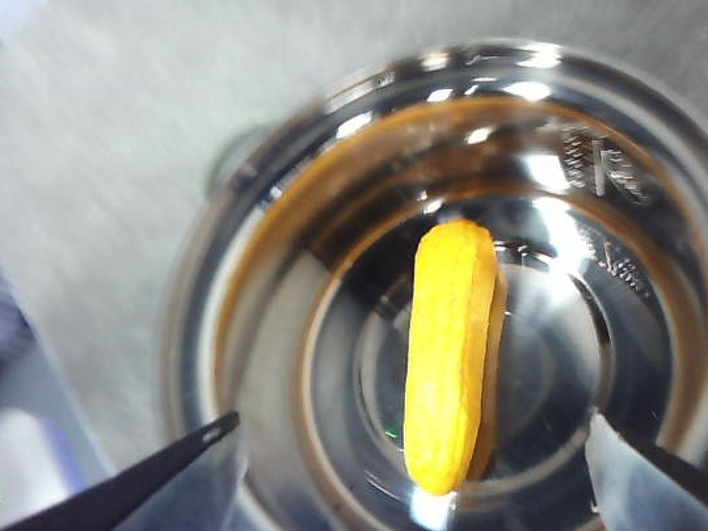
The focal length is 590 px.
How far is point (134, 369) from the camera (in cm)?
43.0
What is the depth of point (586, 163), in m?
0.275
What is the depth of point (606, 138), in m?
0.256
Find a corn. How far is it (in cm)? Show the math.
Pixel: (449, 355)
Edge pixels: (438, 495), (460, 220)
Size in pixels = √((460 − 438)² + (495 − 220)²) = 276 px
Physical size ≈ 12.9 cm
Distance from the camera = focal length × physical size / size in pixels = 590 × 12.9 / 276 = 27.6 cm
